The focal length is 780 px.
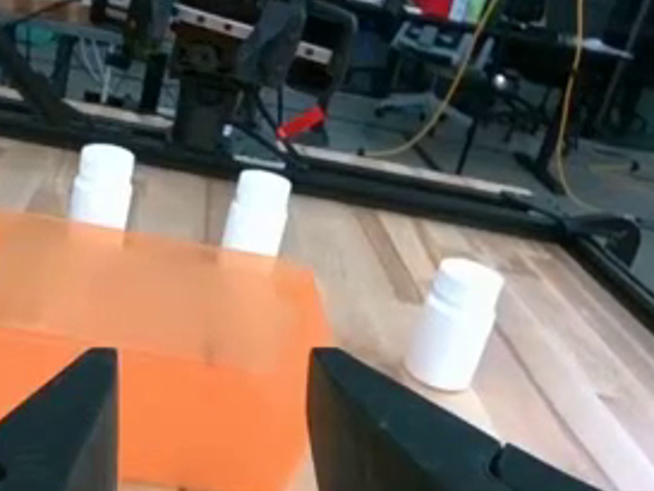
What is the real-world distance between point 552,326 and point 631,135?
156.69 inches

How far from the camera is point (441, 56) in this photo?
3675mm

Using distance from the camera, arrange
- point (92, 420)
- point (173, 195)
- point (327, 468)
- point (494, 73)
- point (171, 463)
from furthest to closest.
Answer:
point (494, 73)
point (173, 195)
point (171, 463)
point (327, 468)
point (92, 420)

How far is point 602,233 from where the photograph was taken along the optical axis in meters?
0.820

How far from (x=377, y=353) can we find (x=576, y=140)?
157.56 inches

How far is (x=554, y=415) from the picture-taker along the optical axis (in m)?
0.499

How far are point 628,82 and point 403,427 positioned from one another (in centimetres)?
448.7

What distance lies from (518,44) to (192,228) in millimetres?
3386

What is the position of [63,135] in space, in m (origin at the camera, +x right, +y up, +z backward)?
(-0.253, 0.107, -0.722)

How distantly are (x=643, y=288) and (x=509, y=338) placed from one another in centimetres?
19.0

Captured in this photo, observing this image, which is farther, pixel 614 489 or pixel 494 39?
pixel 494 39

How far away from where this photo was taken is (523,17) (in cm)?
384.1

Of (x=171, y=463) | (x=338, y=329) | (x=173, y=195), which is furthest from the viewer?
(x=173, y=195)

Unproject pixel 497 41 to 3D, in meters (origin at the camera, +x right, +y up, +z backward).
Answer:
(0.727, 0.907, -3.741)

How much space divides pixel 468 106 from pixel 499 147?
0.370m

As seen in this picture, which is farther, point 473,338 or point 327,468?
point 473,338

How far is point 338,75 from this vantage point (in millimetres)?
560

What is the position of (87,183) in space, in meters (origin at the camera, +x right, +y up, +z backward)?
(-0.160, 0.042, -0.505)

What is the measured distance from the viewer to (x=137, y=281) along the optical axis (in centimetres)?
40.4

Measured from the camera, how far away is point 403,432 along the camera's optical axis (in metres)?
0.083

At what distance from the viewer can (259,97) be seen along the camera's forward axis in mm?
589

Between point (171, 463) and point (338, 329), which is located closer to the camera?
point (171, 463)

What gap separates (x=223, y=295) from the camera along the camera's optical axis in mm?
410
